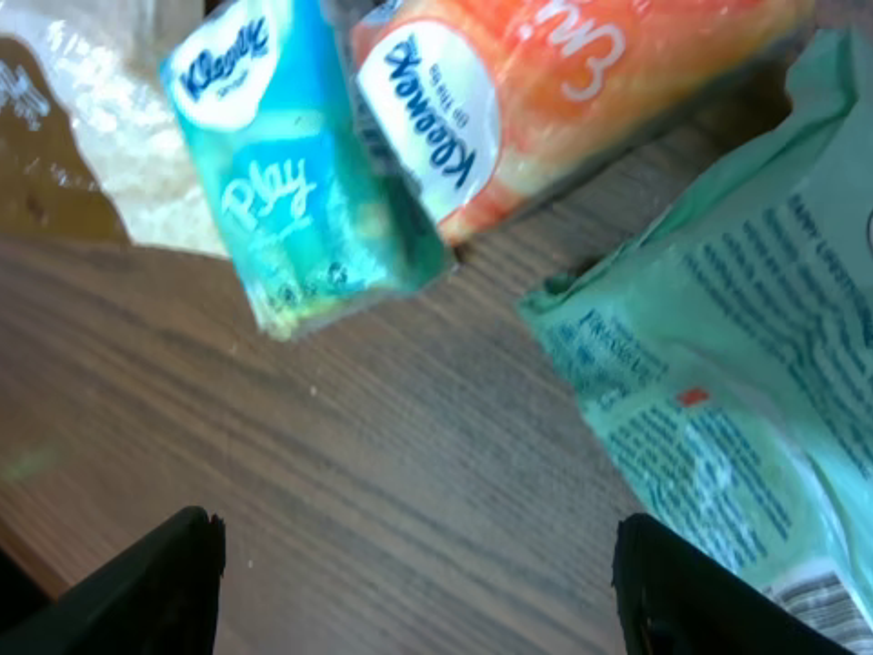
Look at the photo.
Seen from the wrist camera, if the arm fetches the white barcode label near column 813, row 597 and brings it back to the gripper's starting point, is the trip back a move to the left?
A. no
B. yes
B
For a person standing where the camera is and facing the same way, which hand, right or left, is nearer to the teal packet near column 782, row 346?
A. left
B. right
B
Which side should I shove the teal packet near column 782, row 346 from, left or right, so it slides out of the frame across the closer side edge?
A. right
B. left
B
